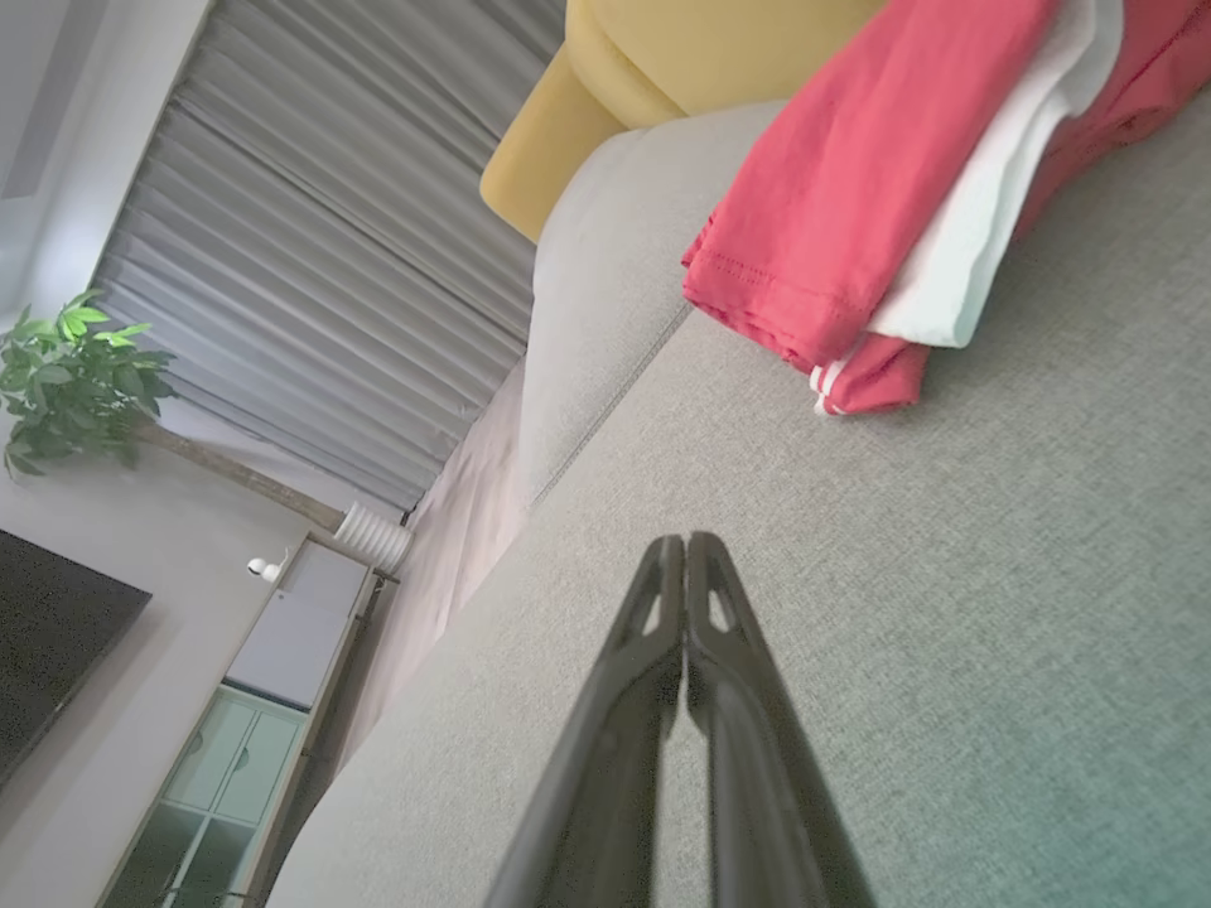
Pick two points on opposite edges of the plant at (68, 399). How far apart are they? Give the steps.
Actual size ≈ 75.2 cm
Endpoints: (27, 474), (109, 329)
Apparent size = √((109 - 27)² + (474 - 329)²) = 167 px
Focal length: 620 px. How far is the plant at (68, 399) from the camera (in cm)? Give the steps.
Depth = focal length × actual size / apparent size = 620 × 75.2 / 167 = 279.2 cm
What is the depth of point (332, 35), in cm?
290.2
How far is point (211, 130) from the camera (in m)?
3.00
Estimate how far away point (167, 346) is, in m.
3.46
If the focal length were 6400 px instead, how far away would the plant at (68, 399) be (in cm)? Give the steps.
Depth = focal length × actual size / apparent size = 6400 × 75.2 / 167 = 2881.9 cm
